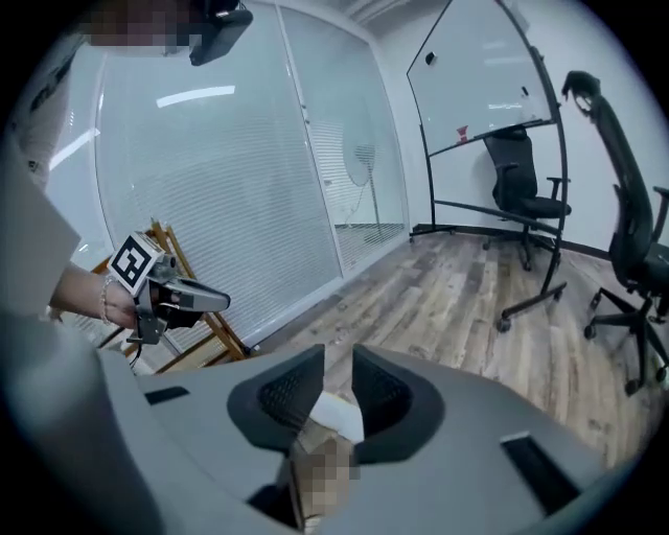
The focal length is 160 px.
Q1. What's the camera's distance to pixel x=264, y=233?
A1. Approximately 72.5 cm

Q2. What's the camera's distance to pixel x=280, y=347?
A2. Approximately 72.0 cm

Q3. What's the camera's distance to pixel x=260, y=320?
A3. Approximately 79.3 cm

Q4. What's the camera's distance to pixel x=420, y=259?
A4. Approximately 117.0 cm

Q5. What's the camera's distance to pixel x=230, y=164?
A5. Approximately 55.9 cm

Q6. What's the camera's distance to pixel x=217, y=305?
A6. Approximately 21.6 cm

